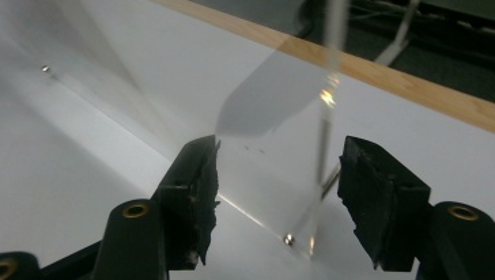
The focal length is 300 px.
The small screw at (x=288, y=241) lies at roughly 19.8 cm from the camera.
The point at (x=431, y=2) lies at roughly 139.1 cm from the camera.
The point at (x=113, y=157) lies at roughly 24.8 cm from the camera.
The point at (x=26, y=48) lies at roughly 37.0 cm from the camera.
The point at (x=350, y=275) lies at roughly 18.2 cm from the camera.
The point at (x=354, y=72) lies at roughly 36.2 cm from the camera.
